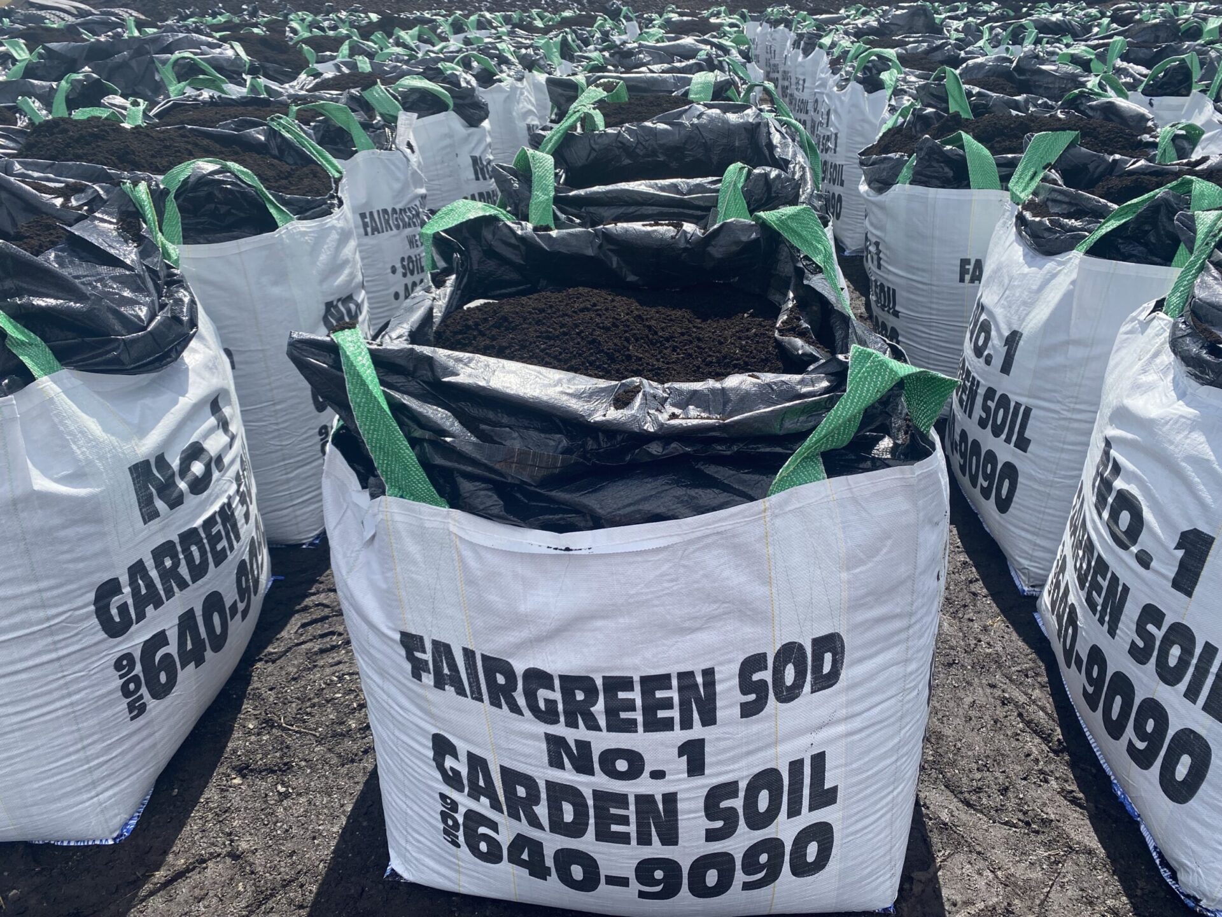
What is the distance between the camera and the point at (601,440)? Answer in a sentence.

The estimated depth of the point at (601,440) from the camera is 144 cm.

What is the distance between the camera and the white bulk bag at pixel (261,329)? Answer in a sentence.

The estimated depth of the white bulk bag at pixel (261,329) from the camera is 246 cm.

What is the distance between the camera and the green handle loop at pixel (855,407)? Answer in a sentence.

The estimated depth of the green handle loop at pixel (855,407) from the camera is 137 cm.

